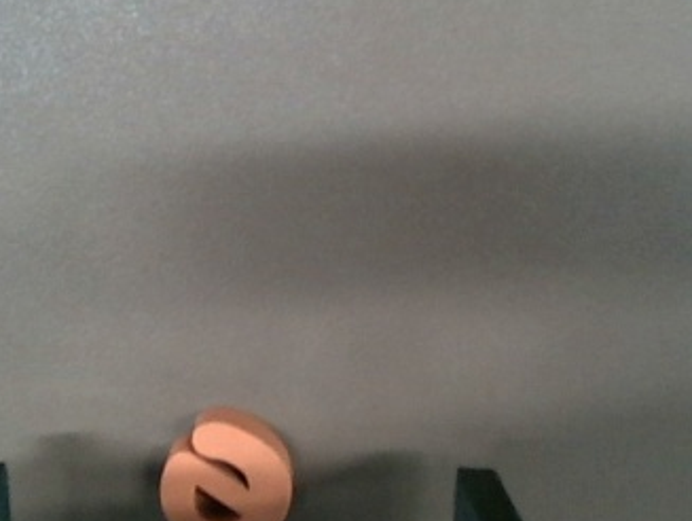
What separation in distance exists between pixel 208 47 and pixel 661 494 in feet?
0.412

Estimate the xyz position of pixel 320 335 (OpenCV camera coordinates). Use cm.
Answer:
(-0.5, 1.5, 16.3)

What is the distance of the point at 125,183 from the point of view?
0.156m

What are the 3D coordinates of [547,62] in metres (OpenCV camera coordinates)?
(0.038, -0.037, 0.154)

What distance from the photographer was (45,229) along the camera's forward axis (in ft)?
0.517

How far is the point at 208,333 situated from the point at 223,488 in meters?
0.030

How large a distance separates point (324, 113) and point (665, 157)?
0.214 ft

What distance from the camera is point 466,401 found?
0.546 feet

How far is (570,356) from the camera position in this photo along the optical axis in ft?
0.542

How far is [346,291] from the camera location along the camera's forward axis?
0.529 feet

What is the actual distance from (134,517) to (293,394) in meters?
0.042

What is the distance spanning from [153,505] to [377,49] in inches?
4.01

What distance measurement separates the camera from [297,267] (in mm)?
160

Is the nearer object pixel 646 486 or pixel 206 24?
pixel 206 24

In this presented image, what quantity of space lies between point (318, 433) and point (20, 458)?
61 mm

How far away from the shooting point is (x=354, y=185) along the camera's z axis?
157 millimetres

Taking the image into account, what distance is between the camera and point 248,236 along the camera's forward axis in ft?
0.521

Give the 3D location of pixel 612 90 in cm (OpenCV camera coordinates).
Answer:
(5.0, -3.2, 15.5)

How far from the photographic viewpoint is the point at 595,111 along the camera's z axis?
15.6cm
